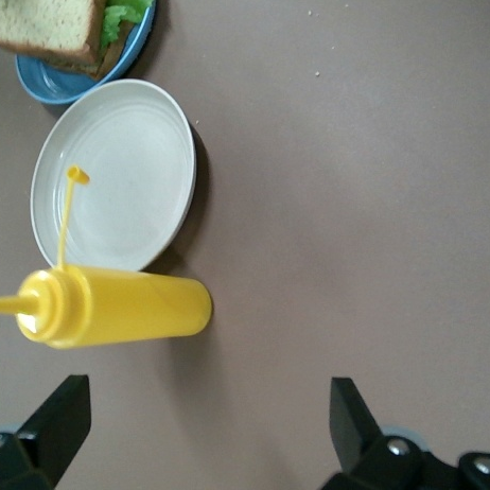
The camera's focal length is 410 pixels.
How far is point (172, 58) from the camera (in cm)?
40.8
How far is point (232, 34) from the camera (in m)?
0.379
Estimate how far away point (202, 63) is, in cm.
38.9
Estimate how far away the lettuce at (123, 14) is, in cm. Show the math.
Physical size: about 3.5 cm
Edges: (105, 9), (141, 19)
Size in pixels = sqrt((141 - 105)^2 + (19 - 9)^2) = 37 px
Depth = focal length * physical size / size in pixels = 410 * 3.5 / 37 = 38.8 cm
